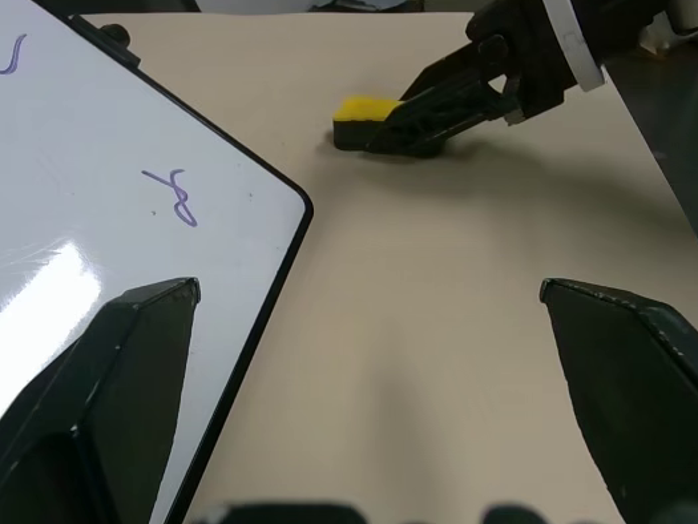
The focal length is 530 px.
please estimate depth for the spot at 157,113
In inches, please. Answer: 8.9 inches from the camera.
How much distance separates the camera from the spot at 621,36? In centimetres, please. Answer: I'd say 23.9 centimetres.
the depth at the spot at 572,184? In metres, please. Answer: 0.293 metres, roughly.
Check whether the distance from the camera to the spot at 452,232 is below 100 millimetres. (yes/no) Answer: No
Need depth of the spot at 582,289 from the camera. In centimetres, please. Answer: Approximately 9.2 centimetres.
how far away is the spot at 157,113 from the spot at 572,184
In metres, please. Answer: approx 0.220 metres
